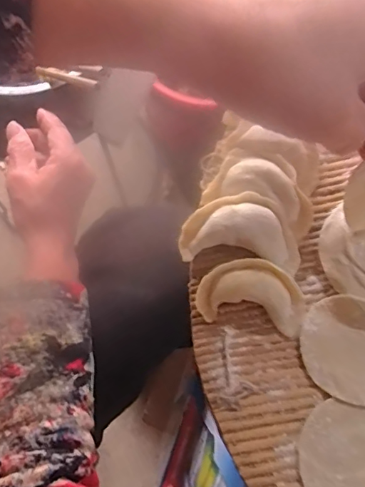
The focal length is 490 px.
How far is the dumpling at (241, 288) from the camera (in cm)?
26.0
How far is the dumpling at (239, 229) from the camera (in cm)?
26.8
